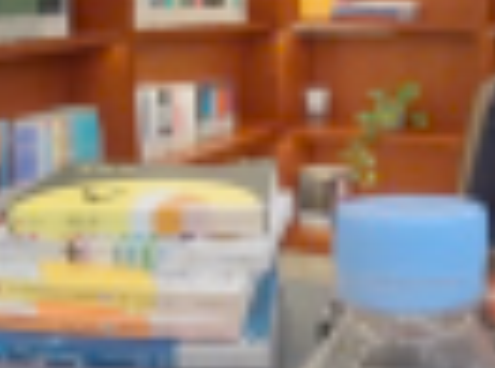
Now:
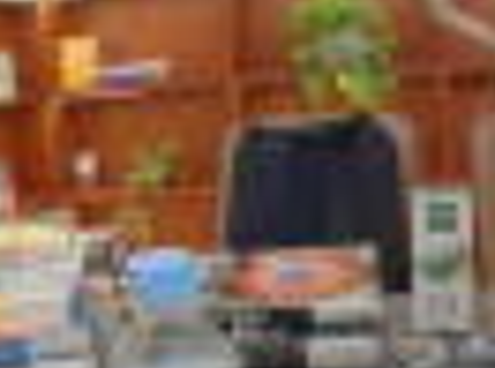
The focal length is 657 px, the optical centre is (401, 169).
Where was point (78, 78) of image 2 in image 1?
[318, 10]
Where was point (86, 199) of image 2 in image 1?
[312, 135]
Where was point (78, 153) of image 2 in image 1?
[310, 87]
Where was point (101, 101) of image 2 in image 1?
[339, 35]
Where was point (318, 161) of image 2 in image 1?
out of view
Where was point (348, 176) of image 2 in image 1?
out of view
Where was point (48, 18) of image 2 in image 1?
out of view
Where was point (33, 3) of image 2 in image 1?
out of view
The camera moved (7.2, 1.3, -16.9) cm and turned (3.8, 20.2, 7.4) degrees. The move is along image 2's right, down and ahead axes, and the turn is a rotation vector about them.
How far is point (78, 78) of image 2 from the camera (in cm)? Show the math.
In image 1: (318, 10)
Lens distortion: too large to triangulate
Estimated depth: about 241.6 cm
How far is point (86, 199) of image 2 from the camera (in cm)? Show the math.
In image 1: (312, 135)
Lens distortion: too large to triangulate
Estimated depth: about 257.8 cm
